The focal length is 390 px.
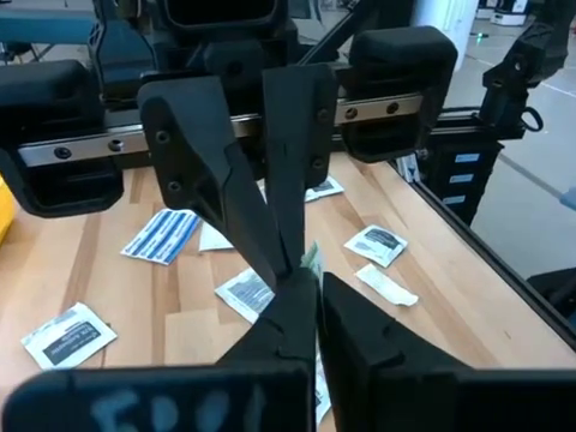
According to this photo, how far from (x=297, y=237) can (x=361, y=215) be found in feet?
1.148

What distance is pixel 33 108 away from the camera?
142 mm

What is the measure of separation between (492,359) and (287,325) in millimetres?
289

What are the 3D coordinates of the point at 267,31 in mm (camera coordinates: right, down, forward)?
(-9, -75, 159)

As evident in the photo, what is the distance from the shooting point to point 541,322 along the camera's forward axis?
1.083ft

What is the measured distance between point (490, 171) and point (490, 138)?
6.4cm

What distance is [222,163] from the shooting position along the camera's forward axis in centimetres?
12.8

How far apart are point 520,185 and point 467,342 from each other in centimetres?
214.2

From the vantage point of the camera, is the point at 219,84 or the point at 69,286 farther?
the point at 69,286

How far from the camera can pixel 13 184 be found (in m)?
0.148

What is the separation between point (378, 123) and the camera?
19.4 cm

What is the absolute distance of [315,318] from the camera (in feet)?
0.251

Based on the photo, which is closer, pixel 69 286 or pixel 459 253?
pixel 69 286

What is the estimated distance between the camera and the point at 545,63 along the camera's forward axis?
0.579 metres

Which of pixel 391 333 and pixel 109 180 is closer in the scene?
pixel 391 333

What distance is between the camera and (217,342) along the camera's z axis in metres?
0.303

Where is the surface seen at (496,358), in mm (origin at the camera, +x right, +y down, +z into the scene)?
(161, 110, 299)
